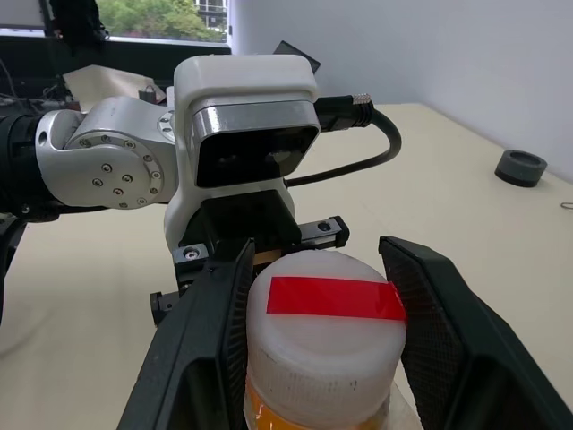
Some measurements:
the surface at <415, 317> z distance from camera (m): 0.08
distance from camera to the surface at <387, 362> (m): 0.07
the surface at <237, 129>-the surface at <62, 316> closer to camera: surface at <237, 129>
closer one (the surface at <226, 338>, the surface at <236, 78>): surface at <226, 338>
